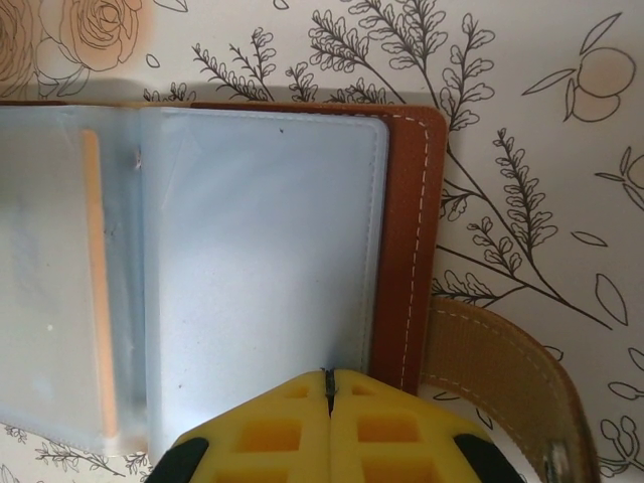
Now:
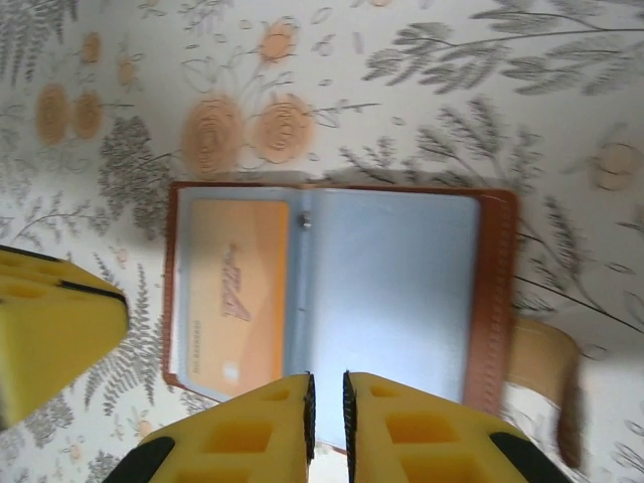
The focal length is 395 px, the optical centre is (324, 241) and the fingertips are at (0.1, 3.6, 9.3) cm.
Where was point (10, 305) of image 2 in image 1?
out of view
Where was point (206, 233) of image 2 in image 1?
out of view
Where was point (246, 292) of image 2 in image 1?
[47, 269]
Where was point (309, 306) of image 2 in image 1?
[148, 288]
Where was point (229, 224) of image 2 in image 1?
[14, 167]
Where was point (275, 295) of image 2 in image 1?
[91, 270]
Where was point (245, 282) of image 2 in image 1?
[44, 254]
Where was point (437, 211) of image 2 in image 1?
[325, 140]
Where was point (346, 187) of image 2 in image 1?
[191, 105]
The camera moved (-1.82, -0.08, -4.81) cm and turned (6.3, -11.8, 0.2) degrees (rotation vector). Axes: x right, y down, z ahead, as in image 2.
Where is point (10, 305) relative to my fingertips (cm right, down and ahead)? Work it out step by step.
Same point in image 1: out of view, so can't triangulate
Estimated depth ≈ 10.4 cm
Right of the camera = (x − centre x) × depth / focal length = (10 − 324) × 10.4 / 395 = -8.3 cm
Down from the camera = (y − centre y) × depth / focal length = (305 − 241) × 10.4 / 395 = 1.7 cm
From the fingertips = (right, down, depth) − fingertips = (-8.3, 1.7, 10.4) − (0.1, 3.6, 9.3) = (-8.4, -1.9, 1.1) cm
Between the fingers? no
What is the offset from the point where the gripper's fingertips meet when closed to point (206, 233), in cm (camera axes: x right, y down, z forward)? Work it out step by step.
Same point in image 1: out of view, so can't triangulate
Estimated depth ≈ 17.7 cm
Right of the camera = (x − centre x) × depth / focal length = (206 − 324) × 17.7 / 395 = -5.3 cm
Down from the camera = (y − centre y) × depth / focal length = (233 − 241) × 17.7 / 395 = -0.4 cm
From the fingertips = (right, down, depth) − fingertips = (-5.3, -0.4, 17.7) − (0.1, 3.6, 9.3) = (-5.4, -4.0, 8.4) cm
Between the fingers? no
